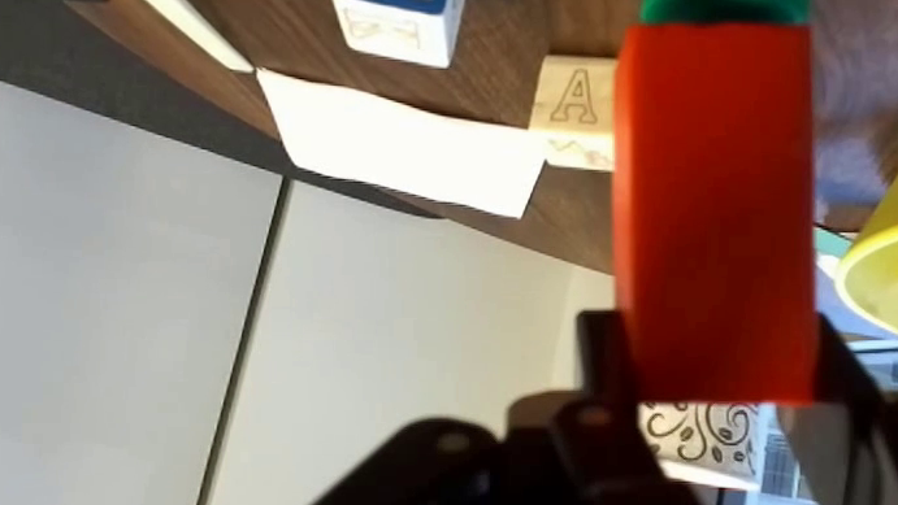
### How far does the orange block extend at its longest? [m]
0.059 meters

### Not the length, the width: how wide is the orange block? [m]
0.030 meters

